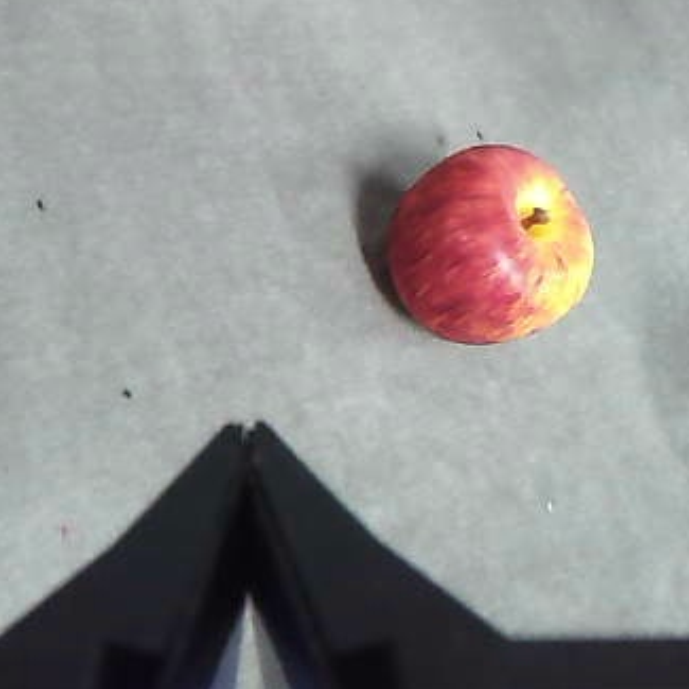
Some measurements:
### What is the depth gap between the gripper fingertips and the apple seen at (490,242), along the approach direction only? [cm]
22.8 centimeters

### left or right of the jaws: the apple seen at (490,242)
right

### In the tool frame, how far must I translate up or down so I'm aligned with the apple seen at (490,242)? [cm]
4.7 centimeters down

